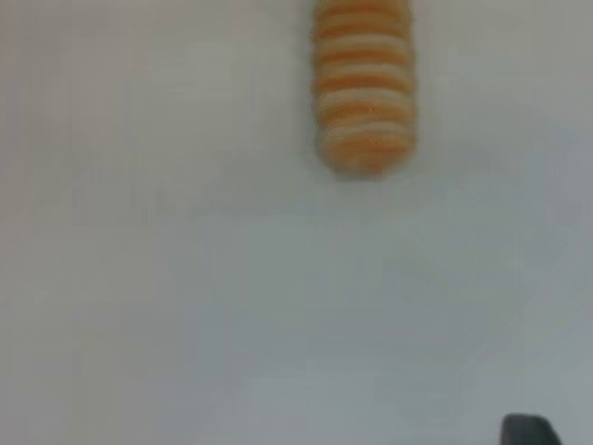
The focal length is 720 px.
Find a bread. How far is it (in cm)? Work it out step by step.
Pixel: (363, 84)
Edges: (311, 90), (416, 86)
Size in pixels = √((416 − 311)² + (90 − 86)²) = 105 px
True size ≈ 6.4 cm
Depth = focal length × true size / size in pixels = 720 × 6.4 / 105 = 43.9 cm
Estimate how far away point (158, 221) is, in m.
0.43
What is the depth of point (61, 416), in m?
0.40
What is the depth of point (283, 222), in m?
0.44
